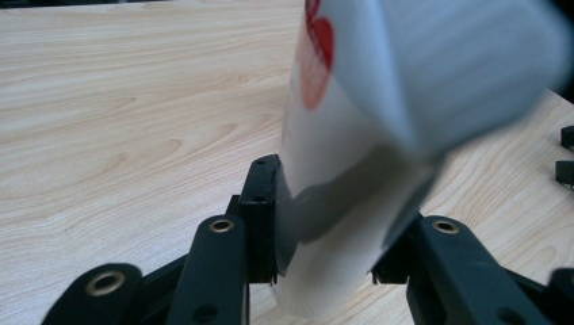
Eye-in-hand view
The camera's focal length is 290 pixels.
Distance of the surface at (293, 226) relative to the surface at (30, 232)?
A: 376 mm B: 188 mm
-> B
closer to camera: the surface at (293, 226) or the surface at (30, 232)?
A: the surface at (293, 226) B: the surface at (30, 232)
-> A
Looking at this photo, what's the depth of the surface at (91, 152)?
A: 400 mm B: 735 mm C: 218 mm
-> C
Report the depth value at the surface at (77, 192).
A: 823 mm B: 316 mm C: 510 mm D: 196 mm
-> D
What's the range from the camera to the surface at (286, 46)?
A: 362 mm B: 127 mm C: 214 mm
-> A
How far from the camera would you say the surface at (539, 110) is?
A: 222 mm B: 669 mm C: 1163 mm D: 385 mm
-> D
